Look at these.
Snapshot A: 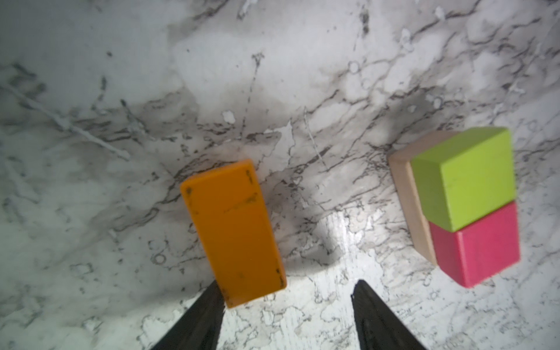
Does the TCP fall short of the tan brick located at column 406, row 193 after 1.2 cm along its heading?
yes
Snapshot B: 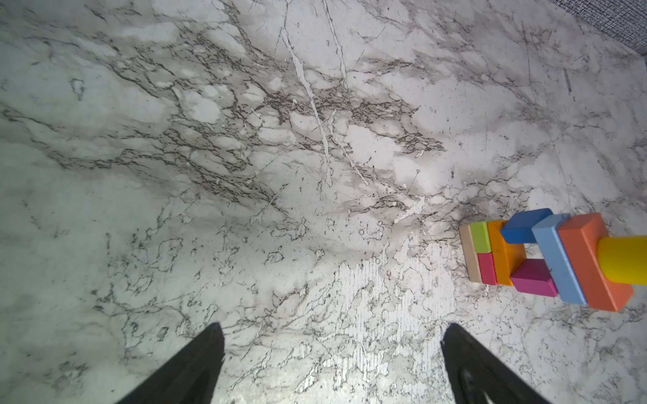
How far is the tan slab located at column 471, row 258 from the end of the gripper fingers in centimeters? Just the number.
21.4
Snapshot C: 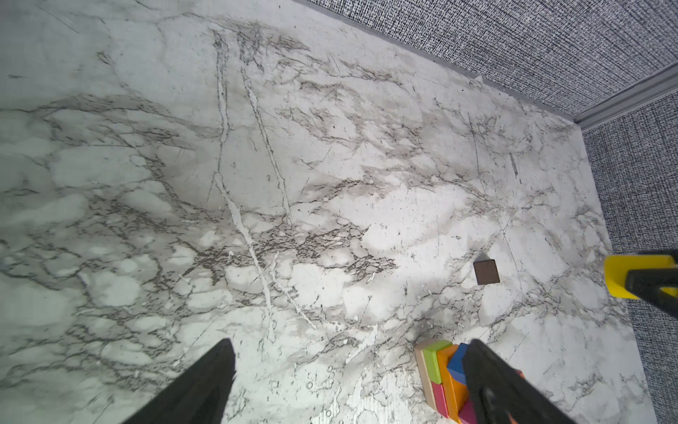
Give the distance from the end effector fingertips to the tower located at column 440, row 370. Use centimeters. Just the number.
19.9
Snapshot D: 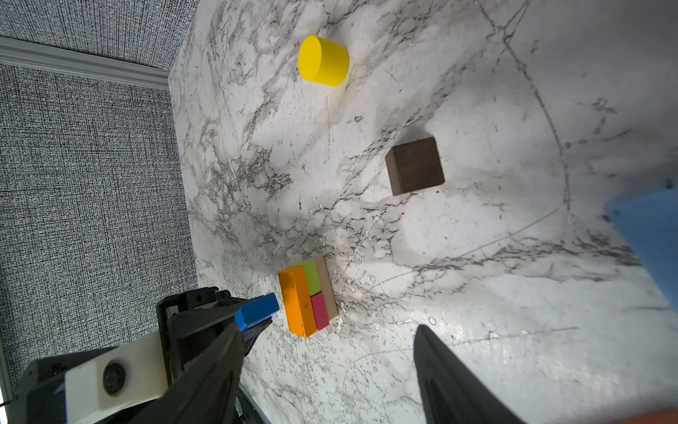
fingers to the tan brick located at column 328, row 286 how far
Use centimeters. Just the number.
15.1
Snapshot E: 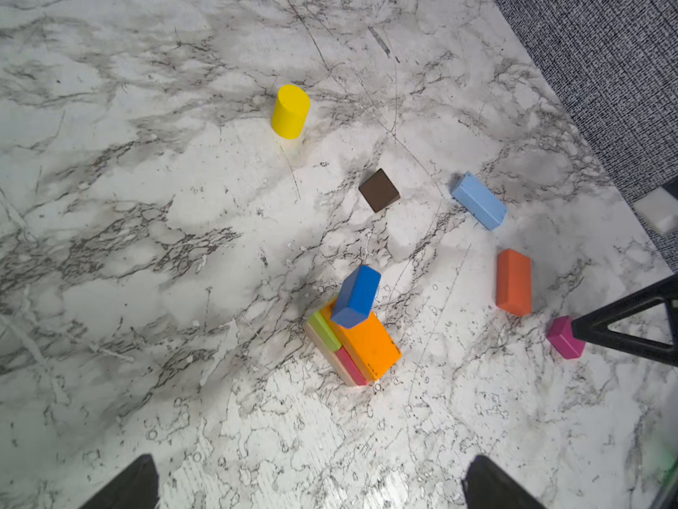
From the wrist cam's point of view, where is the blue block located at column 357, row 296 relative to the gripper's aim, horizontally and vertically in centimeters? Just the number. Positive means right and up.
[+3.0, +0.0]
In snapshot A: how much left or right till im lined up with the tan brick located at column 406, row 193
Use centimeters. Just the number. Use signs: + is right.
+6.0
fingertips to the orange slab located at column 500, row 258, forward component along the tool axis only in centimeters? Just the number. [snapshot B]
11.2
